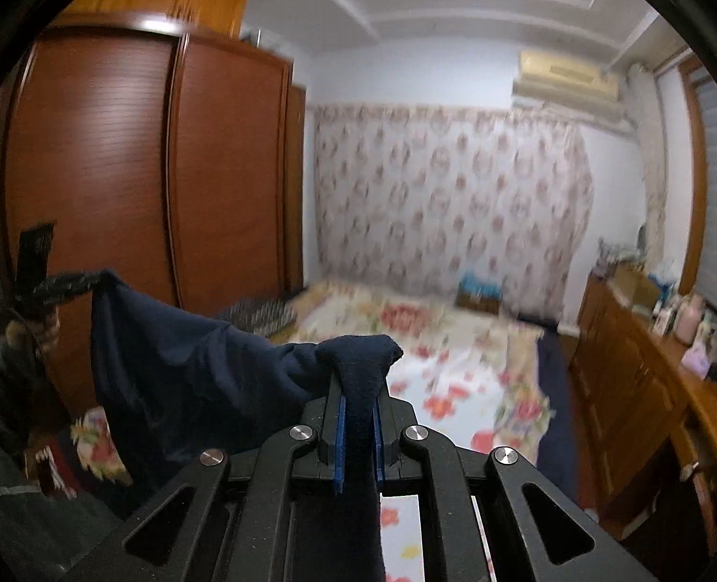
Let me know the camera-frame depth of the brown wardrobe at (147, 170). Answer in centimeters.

81.0 centimeters

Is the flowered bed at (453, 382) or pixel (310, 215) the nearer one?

The flowered bed at (453, 382)

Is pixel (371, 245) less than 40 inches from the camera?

No

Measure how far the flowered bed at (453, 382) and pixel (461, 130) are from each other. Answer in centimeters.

180.6 centimeters

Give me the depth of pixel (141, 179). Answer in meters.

0.797 meters

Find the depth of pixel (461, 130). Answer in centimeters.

181.8 centimeters

